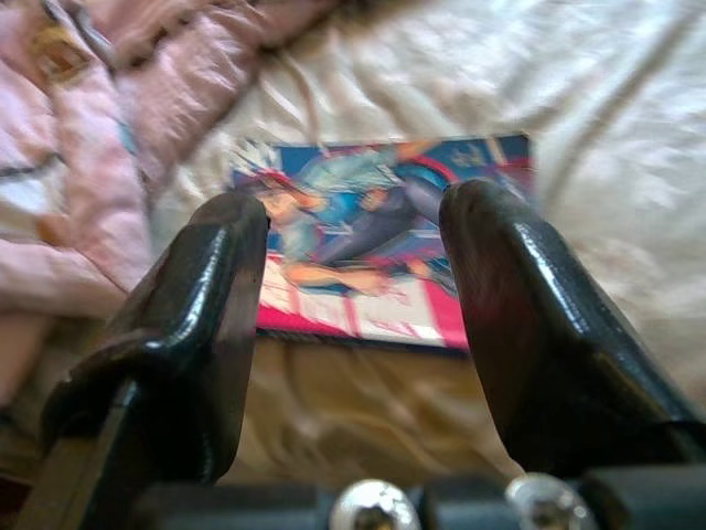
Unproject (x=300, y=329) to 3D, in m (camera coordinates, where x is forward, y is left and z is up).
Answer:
(0.266, 0.029, -0.041)

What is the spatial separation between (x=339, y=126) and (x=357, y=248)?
136 mm

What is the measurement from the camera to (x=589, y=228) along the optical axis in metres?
0.281

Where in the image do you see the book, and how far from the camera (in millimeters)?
(386,248), 284 millimeters

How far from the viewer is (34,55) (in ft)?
1.188

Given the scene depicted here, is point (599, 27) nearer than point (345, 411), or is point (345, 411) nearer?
point (345, 411)

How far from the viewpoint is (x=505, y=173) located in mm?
296

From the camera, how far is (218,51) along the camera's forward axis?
1.282 ft

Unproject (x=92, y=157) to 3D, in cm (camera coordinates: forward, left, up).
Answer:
(29.8, 17.4, 7.2)

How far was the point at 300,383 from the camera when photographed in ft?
0.862

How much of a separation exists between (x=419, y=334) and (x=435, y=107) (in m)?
0.208

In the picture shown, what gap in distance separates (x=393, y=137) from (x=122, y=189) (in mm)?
204

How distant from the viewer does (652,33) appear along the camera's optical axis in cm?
38.6

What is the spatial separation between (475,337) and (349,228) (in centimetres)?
22.1

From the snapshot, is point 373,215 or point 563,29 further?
point 563,29

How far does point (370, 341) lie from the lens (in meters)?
0.257

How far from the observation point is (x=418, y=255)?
10.92 inches

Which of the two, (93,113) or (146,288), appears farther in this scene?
(93,113)
